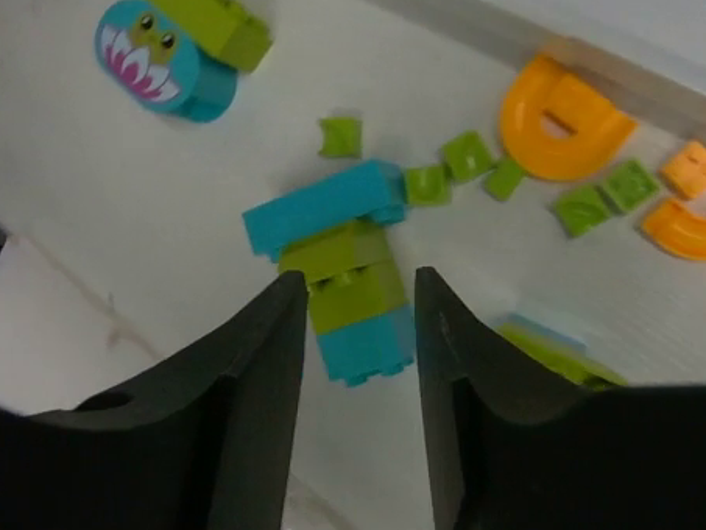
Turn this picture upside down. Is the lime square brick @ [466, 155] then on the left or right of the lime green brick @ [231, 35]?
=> Left.
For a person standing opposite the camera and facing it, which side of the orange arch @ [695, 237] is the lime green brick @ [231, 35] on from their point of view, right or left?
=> Right.
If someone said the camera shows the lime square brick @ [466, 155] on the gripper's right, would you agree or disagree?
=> Agree.
